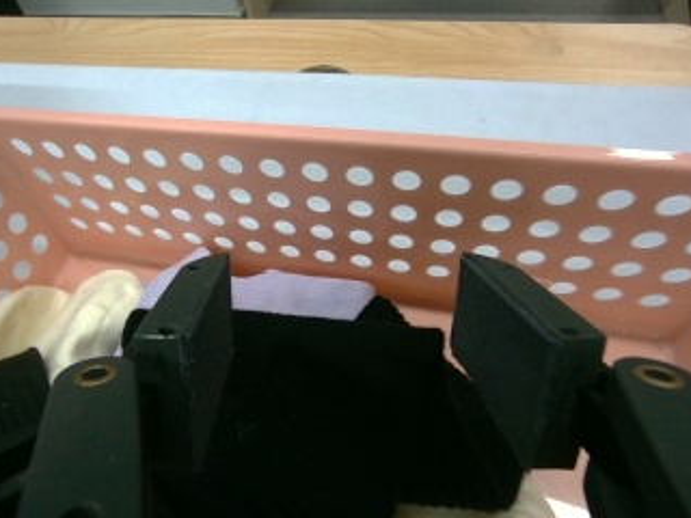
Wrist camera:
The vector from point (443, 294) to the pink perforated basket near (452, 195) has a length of 2.2 inches.
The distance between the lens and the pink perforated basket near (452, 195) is 6.0 inches.
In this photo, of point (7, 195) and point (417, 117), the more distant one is point (417, 117).
